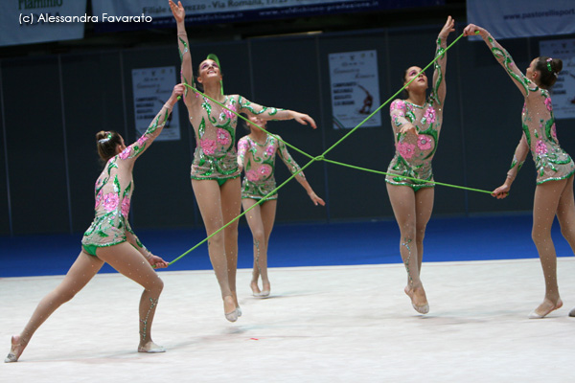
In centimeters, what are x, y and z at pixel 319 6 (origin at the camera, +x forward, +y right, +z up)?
(1174, 51, 294)

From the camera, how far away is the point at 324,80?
43.0ft

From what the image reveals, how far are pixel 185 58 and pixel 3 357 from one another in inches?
90.1

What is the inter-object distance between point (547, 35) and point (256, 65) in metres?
4.97

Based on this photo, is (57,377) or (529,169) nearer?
(57,377)

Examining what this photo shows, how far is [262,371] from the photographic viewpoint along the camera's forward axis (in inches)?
150

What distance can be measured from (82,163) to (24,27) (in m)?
2.83

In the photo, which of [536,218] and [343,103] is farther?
[343,103]

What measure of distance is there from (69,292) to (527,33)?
9107 mm

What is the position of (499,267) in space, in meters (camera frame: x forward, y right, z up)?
(7.07, 2.03, -0.73)

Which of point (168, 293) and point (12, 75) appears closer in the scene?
point (168, 293)

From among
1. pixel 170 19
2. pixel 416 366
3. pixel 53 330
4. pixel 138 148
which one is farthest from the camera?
pixel 170 19

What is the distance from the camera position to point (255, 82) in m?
13.4

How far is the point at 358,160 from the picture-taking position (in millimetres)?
13016

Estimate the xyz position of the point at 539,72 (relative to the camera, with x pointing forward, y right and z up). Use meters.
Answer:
(4.93, 1.67, 0.79)

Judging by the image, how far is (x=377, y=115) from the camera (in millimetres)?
12812

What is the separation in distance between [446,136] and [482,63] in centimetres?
136

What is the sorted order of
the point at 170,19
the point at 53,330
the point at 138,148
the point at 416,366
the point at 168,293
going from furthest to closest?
the point at 170,19, the point at 168,293, the point at 53,330, the point at 138,148, the point at 416,366

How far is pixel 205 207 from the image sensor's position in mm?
5238

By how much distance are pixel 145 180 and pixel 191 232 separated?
5.07ft

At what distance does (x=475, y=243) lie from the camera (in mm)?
9219

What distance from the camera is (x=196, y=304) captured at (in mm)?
6031

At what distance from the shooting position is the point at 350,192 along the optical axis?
43.0 feet
